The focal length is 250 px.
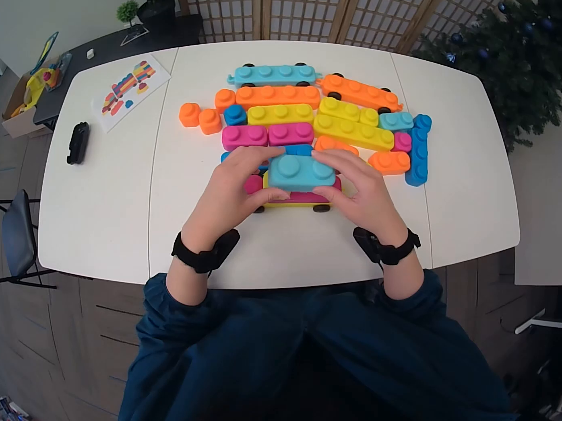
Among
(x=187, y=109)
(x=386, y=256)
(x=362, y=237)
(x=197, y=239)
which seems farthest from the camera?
(x=187, y=109)

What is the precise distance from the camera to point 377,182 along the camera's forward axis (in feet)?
0.98

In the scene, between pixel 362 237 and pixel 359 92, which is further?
pixel 359 92

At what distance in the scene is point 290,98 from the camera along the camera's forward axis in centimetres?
46.8

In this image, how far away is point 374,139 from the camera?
467mm

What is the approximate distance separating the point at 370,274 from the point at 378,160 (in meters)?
0.23

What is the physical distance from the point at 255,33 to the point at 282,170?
1.11m

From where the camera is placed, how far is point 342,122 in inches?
18.27

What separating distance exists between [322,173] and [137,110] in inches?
18.28

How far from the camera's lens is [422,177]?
1.518 feet

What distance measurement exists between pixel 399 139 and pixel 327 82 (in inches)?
7.84

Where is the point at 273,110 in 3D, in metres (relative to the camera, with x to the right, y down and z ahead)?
(-0.017, -0.195, 0.457)

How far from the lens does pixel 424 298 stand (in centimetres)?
32.6

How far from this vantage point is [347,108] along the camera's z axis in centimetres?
47.1

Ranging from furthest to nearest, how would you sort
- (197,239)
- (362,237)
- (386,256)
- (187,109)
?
(187,109), (362,237), (386,256), (197,239)

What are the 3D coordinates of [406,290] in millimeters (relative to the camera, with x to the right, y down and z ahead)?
(194, 128, 338)

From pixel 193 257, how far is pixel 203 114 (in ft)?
0.96

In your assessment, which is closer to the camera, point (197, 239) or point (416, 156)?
point (197, 239)

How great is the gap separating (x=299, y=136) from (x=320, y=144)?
4.4 cm

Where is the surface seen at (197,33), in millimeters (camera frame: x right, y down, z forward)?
(-411, -820, 900)

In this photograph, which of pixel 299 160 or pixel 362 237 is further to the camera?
pixel 362 237

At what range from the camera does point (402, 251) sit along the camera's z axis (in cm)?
32.8

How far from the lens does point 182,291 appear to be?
0.31 metres
